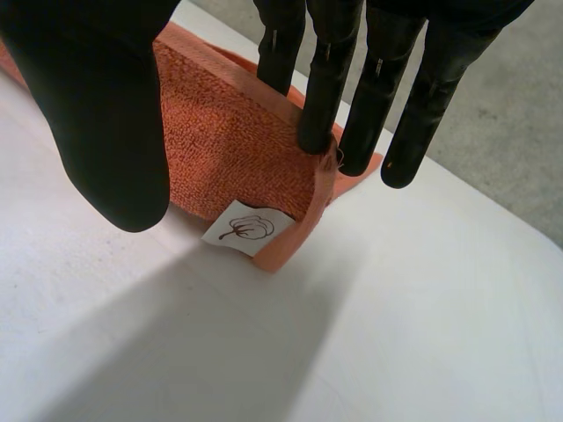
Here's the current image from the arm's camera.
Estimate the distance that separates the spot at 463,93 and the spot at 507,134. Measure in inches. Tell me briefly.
About 3.8 inches.
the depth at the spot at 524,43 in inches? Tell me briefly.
It's about 20.0 inches away.
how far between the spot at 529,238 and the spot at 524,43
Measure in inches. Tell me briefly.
I get 11.5 inches.
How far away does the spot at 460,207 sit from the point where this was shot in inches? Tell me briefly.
I'd say 20.3 inches.
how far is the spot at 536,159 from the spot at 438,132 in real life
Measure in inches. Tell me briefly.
About 6.1 inches, straight-line.
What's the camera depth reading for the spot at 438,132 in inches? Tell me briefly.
About 23.7 inches.
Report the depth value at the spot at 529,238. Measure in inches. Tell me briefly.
20.9 inches.
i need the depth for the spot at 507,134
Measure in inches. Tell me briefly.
It's roughly 21.9 inches from the lens.
